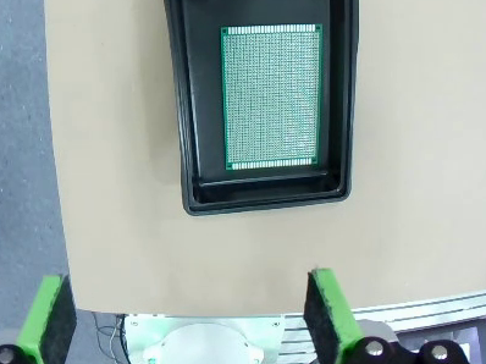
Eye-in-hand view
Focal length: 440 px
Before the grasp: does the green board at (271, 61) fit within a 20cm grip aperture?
Yes

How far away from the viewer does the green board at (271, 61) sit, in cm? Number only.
33.8

